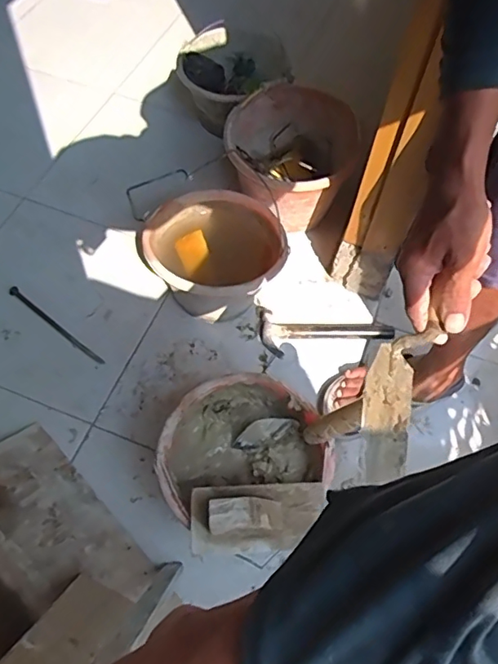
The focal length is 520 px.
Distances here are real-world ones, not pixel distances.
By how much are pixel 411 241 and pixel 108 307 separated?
0.72 metres

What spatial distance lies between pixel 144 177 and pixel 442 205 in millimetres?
959

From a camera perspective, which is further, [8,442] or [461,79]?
[8,442]

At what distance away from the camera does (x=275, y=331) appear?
39.15 inches

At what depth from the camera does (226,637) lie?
22.6 cm

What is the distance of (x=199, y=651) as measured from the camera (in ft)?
0.74

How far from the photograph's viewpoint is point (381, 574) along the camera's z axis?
0.649ft

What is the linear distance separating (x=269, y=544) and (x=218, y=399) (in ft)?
0.75

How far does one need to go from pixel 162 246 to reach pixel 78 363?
0.27 metres

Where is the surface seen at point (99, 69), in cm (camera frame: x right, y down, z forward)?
(-38.8, -68.1, 135.5)

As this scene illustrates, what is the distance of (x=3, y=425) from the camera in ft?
2.95

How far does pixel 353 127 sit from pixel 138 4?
0.82 meters

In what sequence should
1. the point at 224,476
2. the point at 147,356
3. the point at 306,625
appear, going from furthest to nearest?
the point at 147,356 > the point at 224,476 > the point at 306,625

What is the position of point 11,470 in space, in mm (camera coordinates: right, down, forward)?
(-380, 221, 834)

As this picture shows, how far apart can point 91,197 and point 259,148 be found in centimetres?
41.2

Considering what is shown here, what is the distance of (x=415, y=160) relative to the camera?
2.492 ft

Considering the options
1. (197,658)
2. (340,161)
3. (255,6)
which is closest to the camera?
(197,658)

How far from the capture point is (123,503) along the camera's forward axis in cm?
84.6

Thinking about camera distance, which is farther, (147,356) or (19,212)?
(19,212)

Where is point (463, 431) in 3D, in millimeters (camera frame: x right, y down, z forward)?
(384, 179, 937)

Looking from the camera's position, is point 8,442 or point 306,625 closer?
point 306,625

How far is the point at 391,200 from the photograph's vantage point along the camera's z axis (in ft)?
2.73

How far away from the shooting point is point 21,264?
1105 millimetres
